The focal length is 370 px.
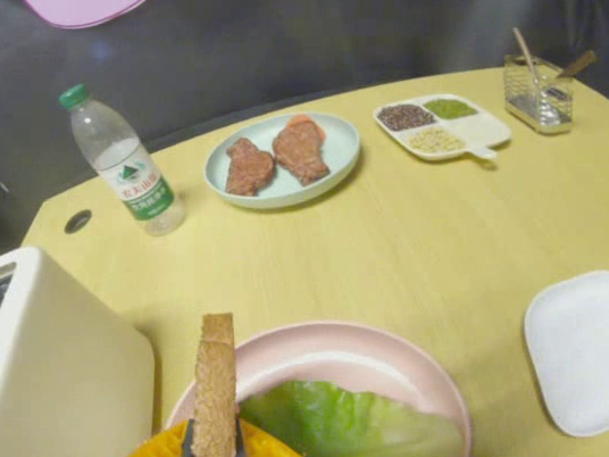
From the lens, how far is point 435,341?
267 mm

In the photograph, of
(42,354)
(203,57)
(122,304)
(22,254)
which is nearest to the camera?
(42,354)

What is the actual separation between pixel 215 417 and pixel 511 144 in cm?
51.2

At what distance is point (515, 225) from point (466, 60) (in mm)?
581

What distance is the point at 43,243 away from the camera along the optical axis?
0.525 m

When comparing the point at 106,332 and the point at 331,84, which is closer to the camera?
the point at 106,332

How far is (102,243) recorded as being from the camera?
473 mm

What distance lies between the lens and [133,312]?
1.166 feet

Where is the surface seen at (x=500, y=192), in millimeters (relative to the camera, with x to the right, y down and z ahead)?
(225, -53, 382)

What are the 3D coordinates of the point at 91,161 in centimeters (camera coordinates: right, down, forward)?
(-22.9, -9.3, 35.9)

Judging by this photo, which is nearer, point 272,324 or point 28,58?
point 272,324

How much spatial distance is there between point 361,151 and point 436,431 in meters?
0.399

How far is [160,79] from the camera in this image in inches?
25.79

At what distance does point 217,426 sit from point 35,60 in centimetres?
81.1

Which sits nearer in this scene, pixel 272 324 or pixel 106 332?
pixel 106 332

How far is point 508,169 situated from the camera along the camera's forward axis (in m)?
0.409

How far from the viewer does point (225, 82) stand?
2.269 feet

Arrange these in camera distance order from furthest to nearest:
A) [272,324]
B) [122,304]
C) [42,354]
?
[122,304], [272,324], [42,354]

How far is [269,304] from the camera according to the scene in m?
0.330

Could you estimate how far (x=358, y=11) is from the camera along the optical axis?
617mm

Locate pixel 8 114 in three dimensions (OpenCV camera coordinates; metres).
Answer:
(-0.594, -0.314, 0.571)

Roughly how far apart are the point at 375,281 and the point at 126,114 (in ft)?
2.120

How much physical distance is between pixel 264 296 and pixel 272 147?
29.0cm
